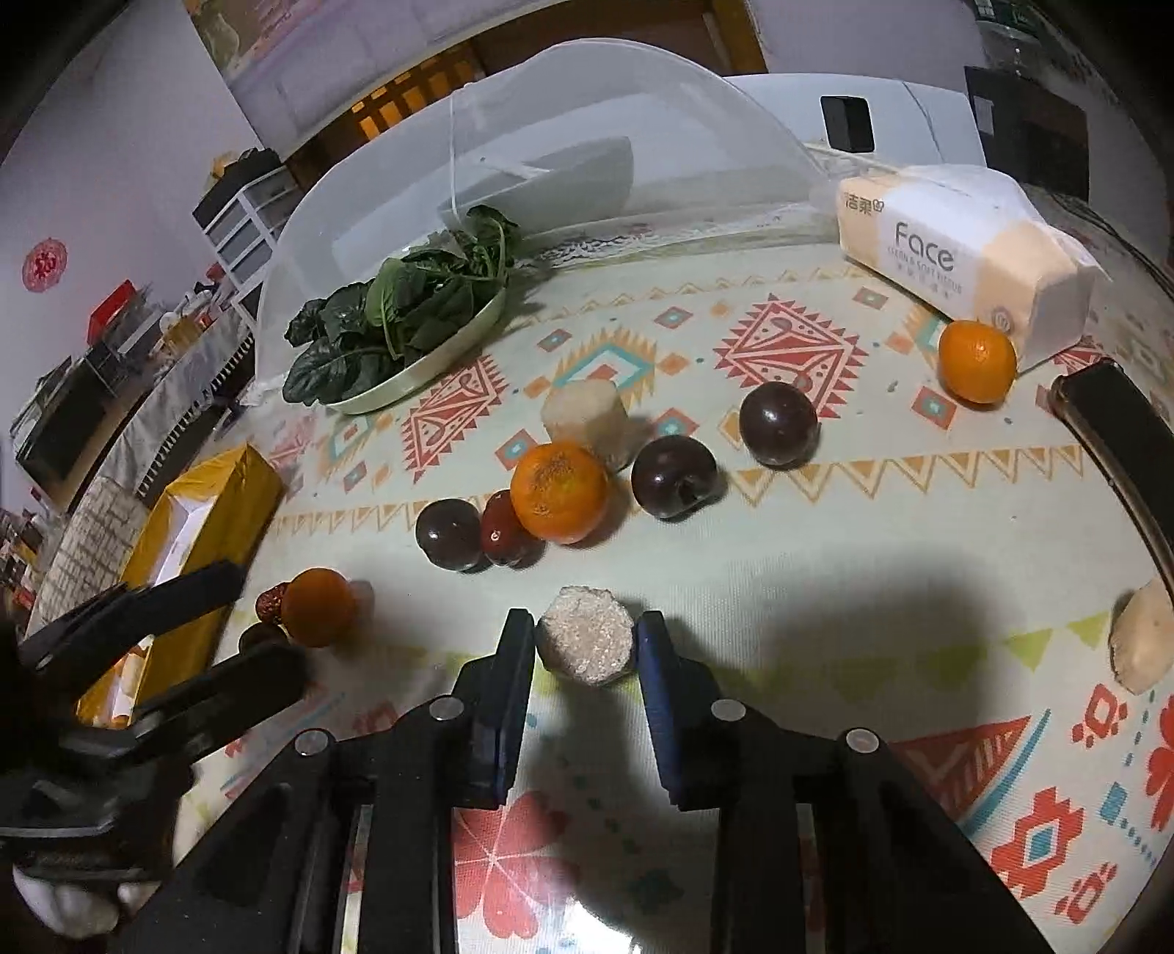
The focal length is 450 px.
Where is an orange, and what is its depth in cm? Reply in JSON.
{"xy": [560, 485], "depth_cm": 14.0}
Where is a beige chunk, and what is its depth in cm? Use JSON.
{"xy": [585, 630], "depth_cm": 11.5}
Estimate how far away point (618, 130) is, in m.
0.26
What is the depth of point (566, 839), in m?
0.10
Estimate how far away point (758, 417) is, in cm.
13.8
